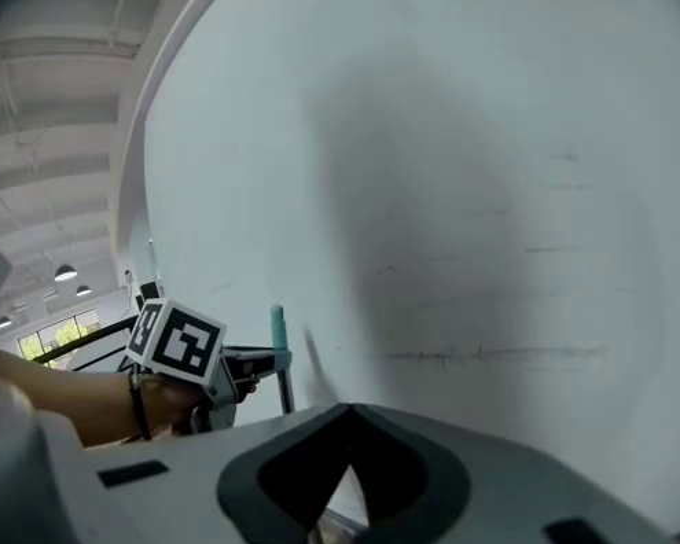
<question>Tell me the distance from the viewpoint to the spot at pixel (x=338, y=125). I need it in millimeters. Roughly is fine. Format: JSON</question>
<answer>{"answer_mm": 249}</answer>
<question>Tell me the distance from the viewpoint to the spot at pixel (x=535, y=346). I need it in millimeters. Roughly is fine. Format: JSON</question>
<answer>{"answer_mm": 159}</answer>
<question>Tell me the distance from the viewpoint to the spot at pixel (x=225, y=286). I need it in millimeters. Roughly is fine. Format: JSON</question>
<answer>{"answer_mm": 472}</answer>
<question>Tell me the distance from the viewpoint to the spot at pixel (x=267, y=385). I need it in millimeters. Roughly is fine. Format: JSON</question>
<answer>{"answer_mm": 463}</answer>
